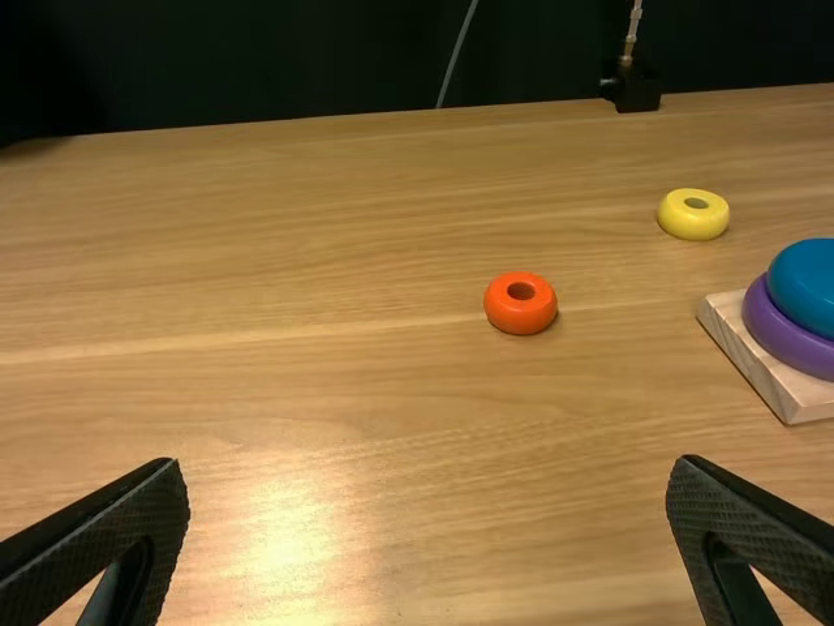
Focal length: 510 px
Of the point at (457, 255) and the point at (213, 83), the point at (457, 255) is lower.
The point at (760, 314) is 1.4 in above the table.
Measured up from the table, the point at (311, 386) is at 0.0 in.
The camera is 8.4 in above the table.
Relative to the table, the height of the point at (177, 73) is 2.0 in.
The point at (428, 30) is 2.9 in above the table.
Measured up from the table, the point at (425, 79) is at 0.9 in.
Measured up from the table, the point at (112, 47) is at 3.2 in.
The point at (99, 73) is 2.2 in above the table.
